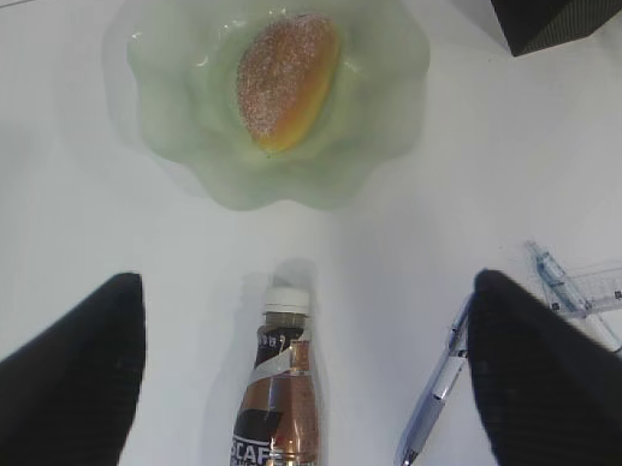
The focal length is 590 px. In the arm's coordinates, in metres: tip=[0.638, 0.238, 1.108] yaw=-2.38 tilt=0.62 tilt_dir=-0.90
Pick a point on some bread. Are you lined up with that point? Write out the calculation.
Bread: at (286, 69)
Going straight down, the gripper lands at: (272, 309)
Offset right in the picture ~ 0.006 m
Offset up in the picture ~ 0.163 m
Picture right, in the arm's axes = (cos(yaw), sin(yaw)) = (cos(-2.38), sin(-2.38)) = (-0.724, -0.690)
Picture up, in the arm's axes = (-sin(yaw), cos(yaw)) = (0.690, -0.724)
Move = offset right * picture right + offset up * picture up = 0.006 * (-0.724, -0.690) + 0.163 * (0.690, -0.724) = (0.108, -0.122) m
Goal = tip + move = (0.638, 0.238) + (0.108, -0.122) = (0.746, 0.116) m
Length of the move = sqrt(0.108**2 + (-0.122)**2) = 0.163 m
Lined up (within 0.02 m)? 0.163 >= 0.02, so no
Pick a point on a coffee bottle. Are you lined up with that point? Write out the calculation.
Coffee bottle: at (278, 424)
Going straight down, the gripper lands at: (272, 309)
Offset right in the picture ~ 0.006 m
Offset up in the picture ~ -0.069 m
Picture right, in the arm's axes = (cos(yaw), sin(yaw)) = (cos(-2.38), sin(-2.38)) = (-0.724, -0.690)
Picture up, in the arm's axes = (-sin(yaw), cos(yaw)) = (0.690, -0.724)
Move = offset right * picture right + offset up * picture up = 0.006 * (-0.724, -0.690) + (-0.069) * (0.690, -0.724) = (-0.052, 0.046) m
Goal = tip + move = (0.638, 0.238) + (-0.052, 0.046) = (0.586, 0.284) m
Length of the move = sqrt((-0.052)**2 + 0.046**2) = 0.069 m
Lined up (within 0.02 m)? 0.069 >= 0.02, so no
